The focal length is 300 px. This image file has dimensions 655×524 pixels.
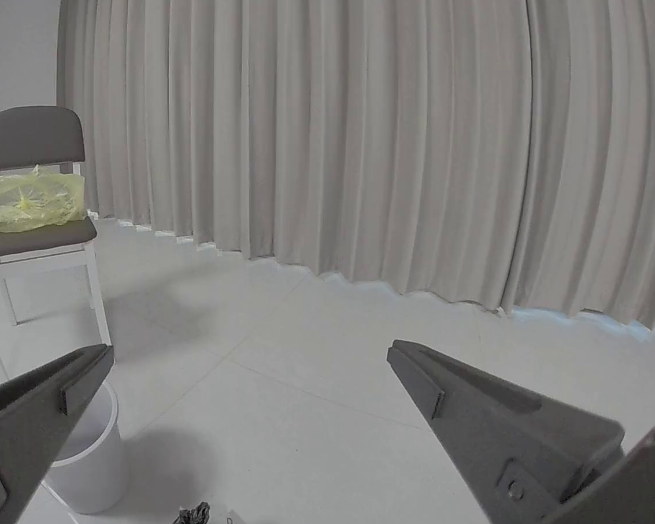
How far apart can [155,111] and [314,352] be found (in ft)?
5.446

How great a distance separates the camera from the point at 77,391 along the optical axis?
0.068 meters

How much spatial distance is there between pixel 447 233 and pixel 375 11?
944 mm

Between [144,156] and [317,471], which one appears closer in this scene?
[317,471]

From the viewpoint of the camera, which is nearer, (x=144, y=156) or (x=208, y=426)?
(x=208, y=426)

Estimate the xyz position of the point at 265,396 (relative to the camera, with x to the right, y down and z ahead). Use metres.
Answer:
(-0.154, 0.370, 0.801)

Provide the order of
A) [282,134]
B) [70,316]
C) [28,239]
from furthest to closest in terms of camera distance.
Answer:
[282,134]
[70,316]
[28,239]

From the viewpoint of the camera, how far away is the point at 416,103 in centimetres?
108.3

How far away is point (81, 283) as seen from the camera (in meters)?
1.117

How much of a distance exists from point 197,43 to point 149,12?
54.7cm

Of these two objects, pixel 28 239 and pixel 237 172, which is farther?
pixel 237 172

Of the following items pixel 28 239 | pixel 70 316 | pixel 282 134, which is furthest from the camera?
pixel 282 134

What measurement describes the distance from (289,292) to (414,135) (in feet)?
2.708

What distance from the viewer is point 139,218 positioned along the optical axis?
6.147 ft

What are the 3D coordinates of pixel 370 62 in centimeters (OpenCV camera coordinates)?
(21.3, -77.8, 106.2)

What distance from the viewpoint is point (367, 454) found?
682 mm

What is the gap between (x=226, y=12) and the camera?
3.756 feet

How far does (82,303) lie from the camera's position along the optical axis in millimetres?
999

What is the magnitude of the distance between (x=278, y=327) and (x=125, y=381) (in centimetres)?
54.0

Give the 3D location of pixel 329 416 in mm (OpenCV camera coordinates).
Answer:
(18, 398, 772)

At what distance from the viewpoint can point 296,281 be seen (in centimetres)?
141.5

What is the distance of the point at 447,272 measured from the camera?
1296mm

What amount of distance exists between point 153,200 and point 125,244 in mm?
356
